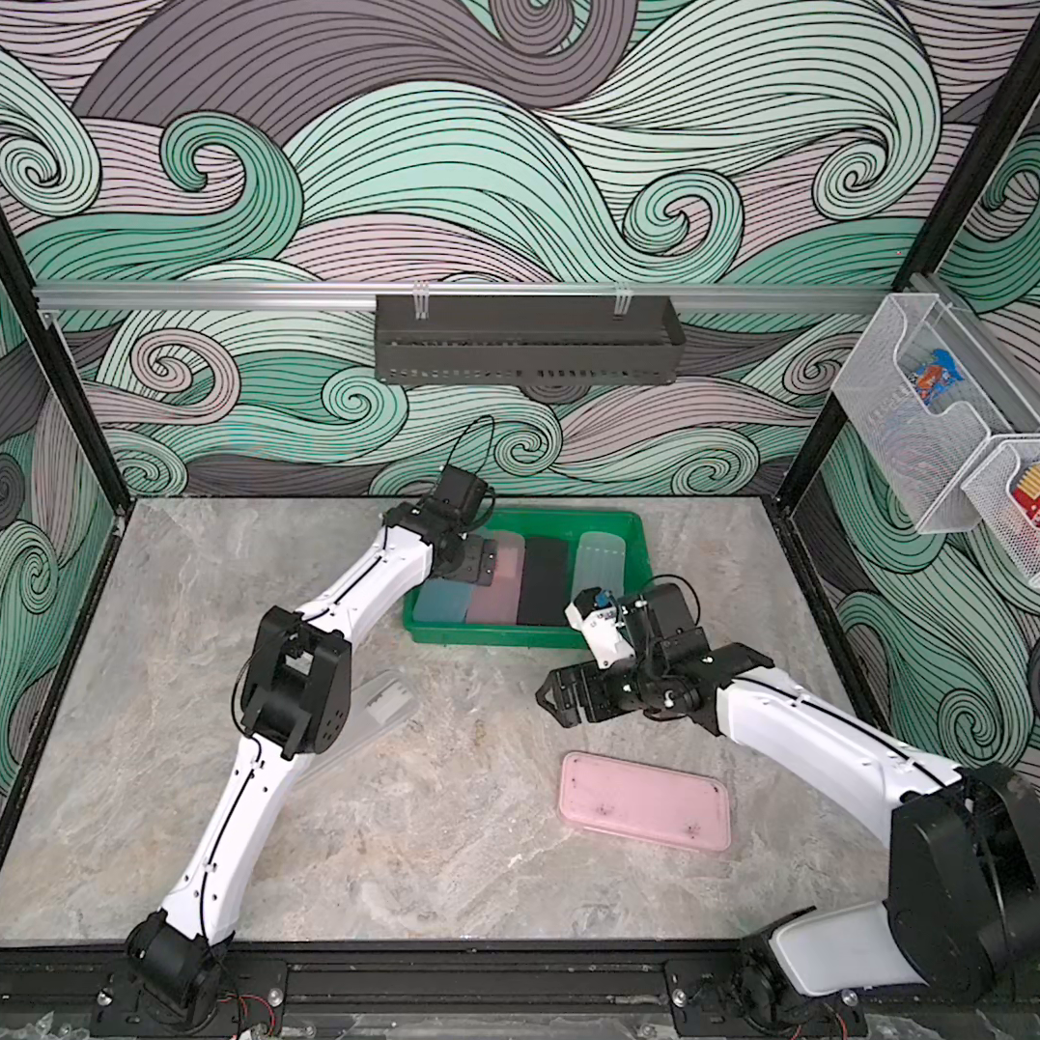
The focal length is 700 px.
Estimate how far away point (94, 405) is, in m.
1.13
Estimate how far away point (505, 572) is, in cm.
110.7
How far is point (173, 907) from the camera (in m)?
0.66
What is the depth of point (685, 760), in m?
0.93
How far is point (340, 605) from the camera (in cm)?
68.6
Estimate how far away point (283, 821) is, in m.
0.88
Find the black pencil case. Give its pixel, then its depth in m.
(545, 579), 1.106 m
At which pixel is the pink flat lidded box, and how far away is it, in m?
(685, 809), 0.855 m
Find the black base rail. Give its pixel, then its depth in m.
(273, 997), 0.744 m
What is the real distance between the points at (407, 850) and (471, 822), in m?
0.09
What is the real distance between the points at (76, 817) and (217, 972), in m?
0.33
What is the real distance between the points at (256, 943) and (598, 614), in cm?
53.7
